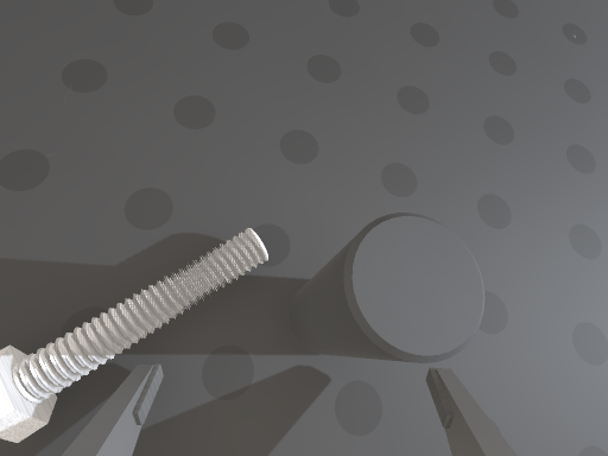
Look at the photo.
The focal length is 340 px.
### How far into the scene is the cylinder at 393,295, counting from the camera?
68 millimetres

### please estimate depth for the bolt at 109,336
115 millimetres

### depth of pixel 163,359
131 millimetres

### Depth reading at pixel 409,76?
202 millimetres

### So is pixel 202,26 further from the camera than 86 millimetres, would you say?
yes

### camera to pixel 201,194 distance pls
155 millimetres

